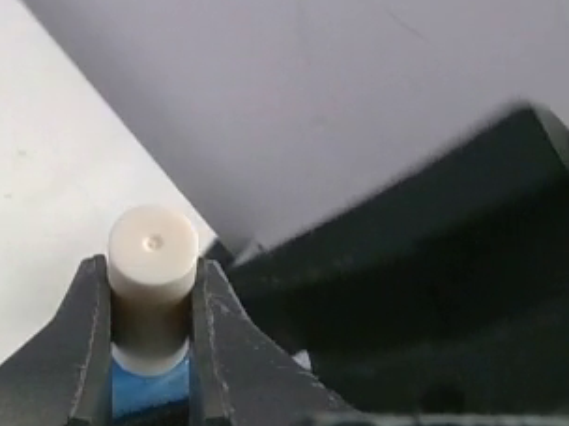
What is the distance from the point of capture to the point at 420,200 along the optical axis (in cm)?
18.1

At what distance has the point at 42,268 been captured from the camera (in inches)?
24.90

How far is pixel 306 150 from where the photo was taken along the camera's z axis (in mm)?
837

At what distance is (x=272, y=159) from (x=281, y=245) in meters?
0.669

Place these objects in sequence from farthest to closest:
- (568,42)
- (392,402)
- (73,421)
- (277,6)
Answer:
(277,6)
(568,42)
(392,402)
(73,421)

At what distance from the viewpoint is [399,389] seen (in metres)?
0.165

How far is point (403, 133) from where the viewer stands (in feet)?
2.620

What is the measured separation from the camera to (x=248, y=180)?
873 millimetres

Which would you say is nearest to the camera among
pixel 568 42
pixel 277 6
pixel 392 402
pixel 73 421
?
pixel 73 421

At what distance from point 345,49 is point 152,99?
237 mm

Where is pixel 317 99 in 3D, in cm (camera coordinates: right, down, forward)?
(3.3, -12.3, 80.9)

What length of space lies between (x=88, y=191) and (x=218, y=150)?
0.189m

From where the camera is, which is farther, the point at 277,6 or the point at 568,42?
the point at 277,6

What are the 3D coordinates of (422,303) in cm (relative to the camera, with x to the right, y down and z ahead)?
(3.4, 2.3, 19.5)

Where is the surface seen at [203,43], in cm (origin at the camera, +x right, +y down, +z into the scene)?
(-9.2, -19.0, 81.6)

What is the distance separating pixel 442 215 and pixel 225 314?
81 millimetres

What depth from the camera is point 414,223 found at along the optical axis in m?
0.179

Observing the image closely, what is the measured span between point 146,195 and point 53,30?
0.248 metres

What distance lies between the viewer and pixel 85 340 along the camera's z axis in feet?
0.318

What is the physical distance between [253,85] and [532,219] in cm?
66.6

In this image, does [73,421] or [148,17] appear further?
[148,17]

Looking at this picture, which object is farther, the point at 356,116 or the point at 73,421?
the point at 356,116

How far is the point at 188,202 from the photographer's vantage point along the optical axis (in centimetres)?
85.0
